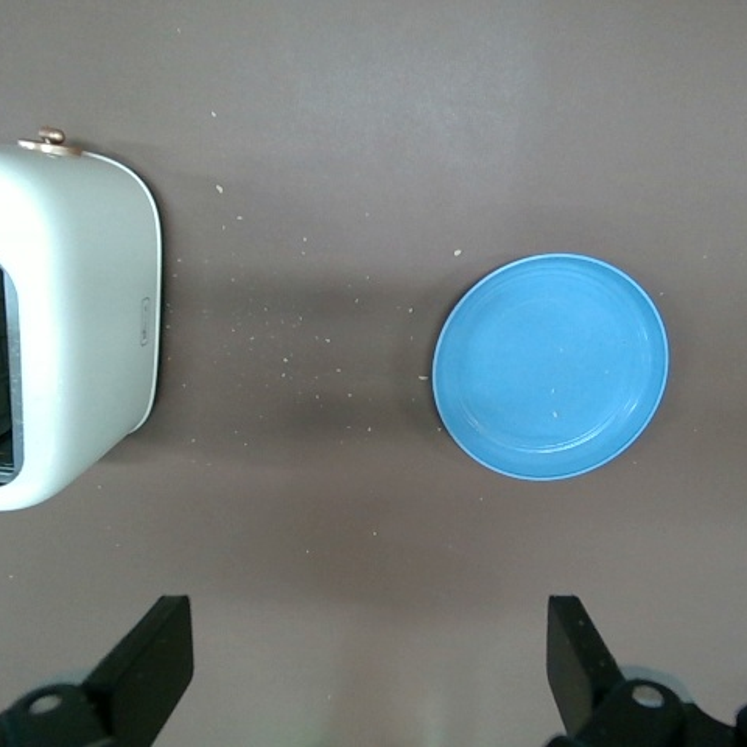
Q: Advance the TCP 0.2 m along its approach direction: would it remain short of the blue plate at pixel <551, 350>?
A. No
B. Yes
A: B
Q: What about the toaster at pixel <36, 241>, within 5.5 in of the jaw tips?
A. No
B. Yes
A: A
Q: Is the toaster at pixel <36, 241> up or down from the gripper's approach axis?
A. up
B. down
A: A
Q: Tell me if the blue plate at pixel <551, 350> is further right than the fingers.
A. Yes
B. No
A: A
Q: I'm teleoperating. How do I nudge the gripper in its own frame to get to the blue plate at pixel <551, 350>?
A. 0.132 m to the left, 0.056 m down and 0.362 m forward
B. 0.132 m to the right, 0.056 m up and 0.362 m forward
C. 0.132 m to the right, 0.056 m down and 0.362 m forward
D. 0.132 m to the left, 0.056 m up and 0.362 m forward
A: B
